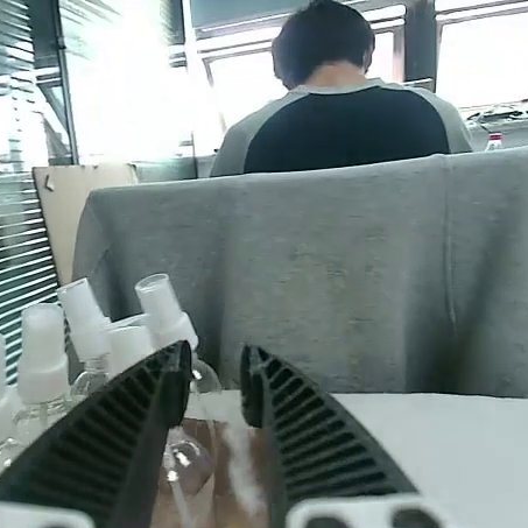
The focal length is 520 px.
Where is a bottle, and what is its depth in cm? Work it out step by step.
Pixel: (43, 389)
Opposite edges: (18, 373), (67, 376)
Size in the image = sqrt((67 - 18)**2 + (376 - 373)**2) = 49 px
Physical size ~ 2.1 cm
Depth = focal length * physical size / size in the image = 520 * 2.1 / 49 = 22.3 cm
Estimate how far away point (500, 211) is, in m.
0.422
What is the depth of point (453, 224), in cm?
42.9
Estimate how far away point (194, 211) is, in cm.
48.3
